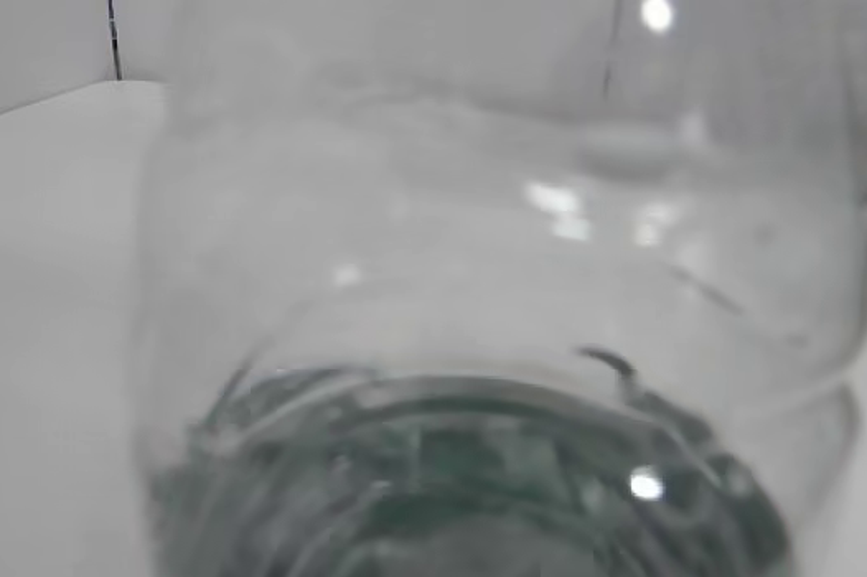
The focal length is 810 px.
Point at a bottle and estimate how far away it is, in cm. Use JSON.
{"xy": [506, 300], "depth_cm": 33.5}
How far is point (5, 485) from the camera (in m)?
0.21
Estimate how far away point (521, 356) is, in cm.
29.4
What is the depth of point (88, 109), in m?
0.53
